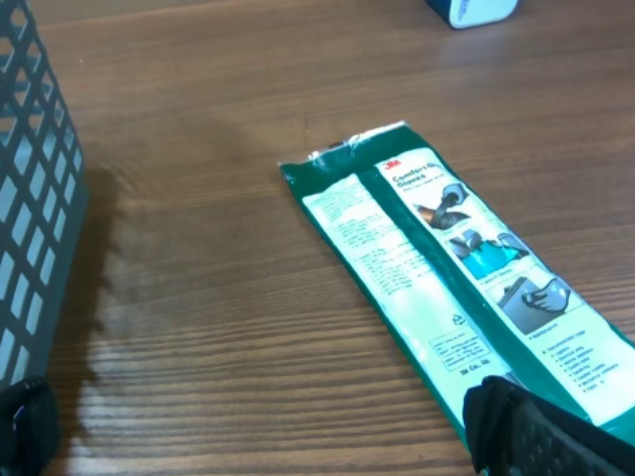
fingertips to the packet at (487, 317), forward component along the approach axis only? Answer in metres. Around 0.171 metres forward.
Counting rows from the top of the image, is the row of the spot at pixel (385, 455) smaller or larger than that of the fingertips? The row number is larger for the spot at pixel (385, 455).
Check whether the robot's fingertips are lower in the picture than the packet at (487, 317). Yes.
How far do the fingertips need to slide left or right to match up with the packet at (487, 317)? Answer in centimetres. Around 14.8 centimetres right.
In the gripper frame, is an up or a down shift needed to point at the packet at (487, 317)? Move down.
